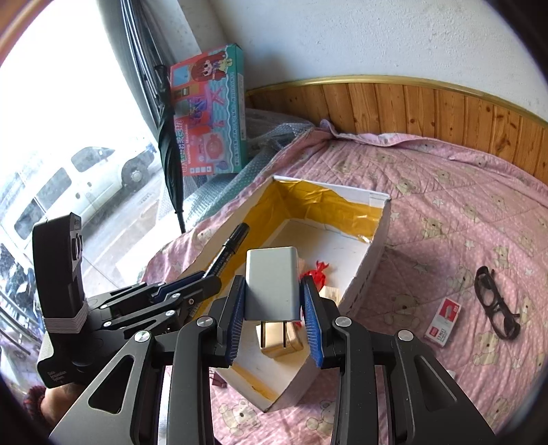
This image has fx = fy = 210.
how far away is point (328,187) from point (267,160)
(in inches) No need to be exact.
15
does point (220,384) exceed 6 inches in distance from the camera
Yes or no?
Yes.
Point (121,206) and point (267,160): which is further from the camera?
point (121,206)
What depth does the camera see point (376,140) at? (in inches) No need to be exact.
22
Is distance camera to point (320,284) smaller than 20 inches? Yes or no?
Yes.
